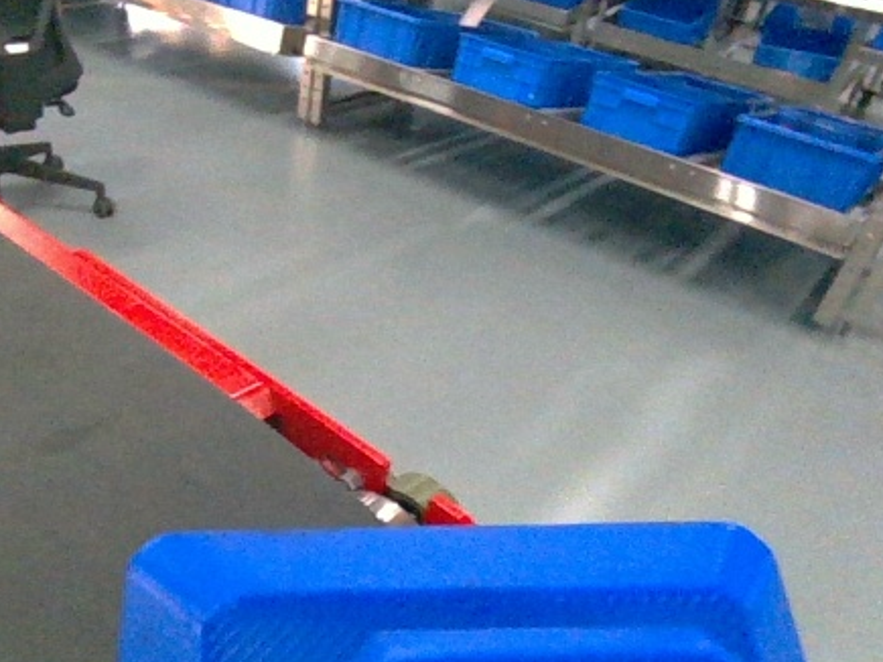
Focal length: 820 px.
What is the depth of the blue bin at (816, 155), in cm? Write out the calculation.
Physical span ≈ 37.7 cm
Edge pixels: (737, 129), (879, 176)
Span in pixels = √((879 − 737)² + (176 − 129)²) = 150 px
Distance = focal length × physical span ÷ span in pixels = 820 × 37.7 ÷ 150 = 206.1 cm
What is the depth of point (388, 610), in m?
0.069
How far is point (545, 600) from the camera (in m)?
0.067
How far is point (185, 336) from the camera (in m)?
0.578
